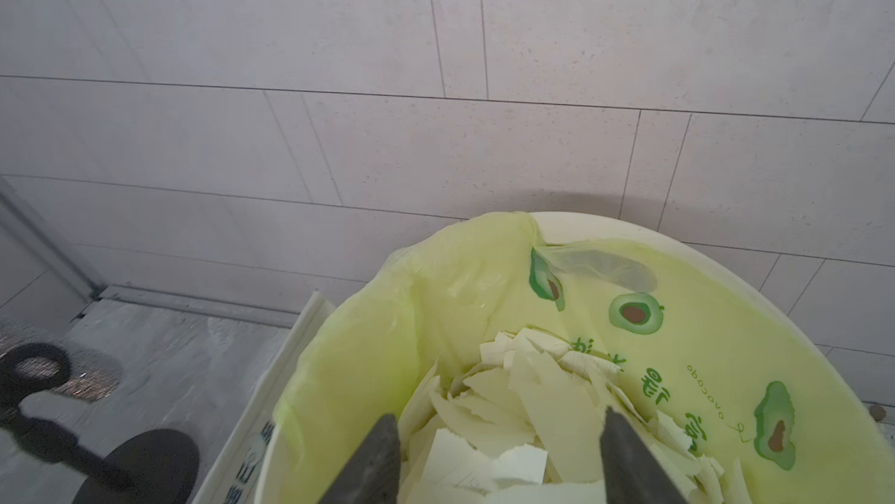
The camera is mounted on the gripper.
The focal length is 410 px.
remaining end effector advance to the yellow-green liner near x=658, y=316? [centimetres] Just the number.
15.4
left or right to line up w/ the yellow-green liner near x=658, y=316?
right
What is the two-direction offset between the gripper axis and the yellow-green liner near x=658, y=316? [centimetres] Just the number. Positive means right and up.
[10.8, -10.4]
